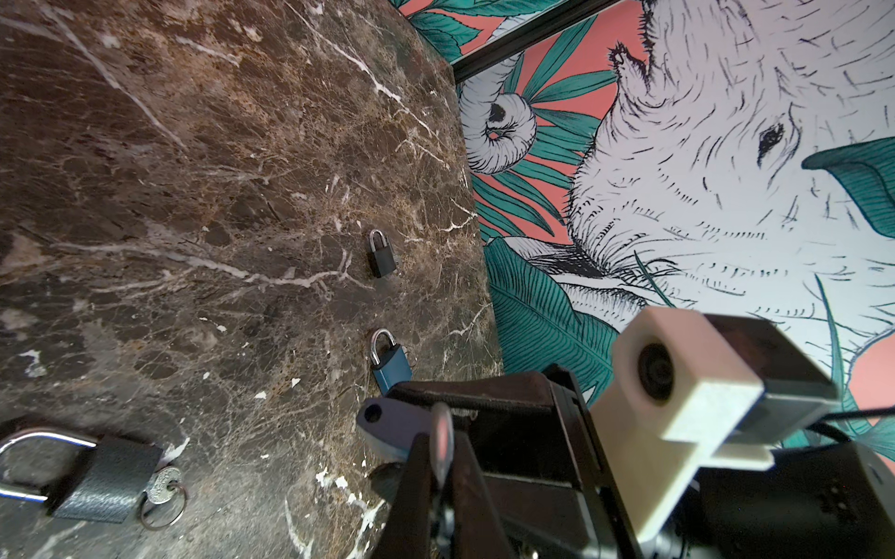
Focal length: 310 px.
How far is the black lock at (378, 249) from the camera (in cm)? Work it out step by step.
Real size ≈ 5.3 cm
Edge pixels: (372, 229), (386, 275)
Size in pixels = √((386 − 372)² + (275 − 229)²) = 48 px
Depth = focal length × real size / size in pixels = 310 × 5.3 / 48 = 34.2 cm
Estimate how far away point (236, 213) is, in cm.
23.5
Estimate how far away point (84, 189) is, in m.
0.168
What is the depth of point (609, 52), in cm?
58.6
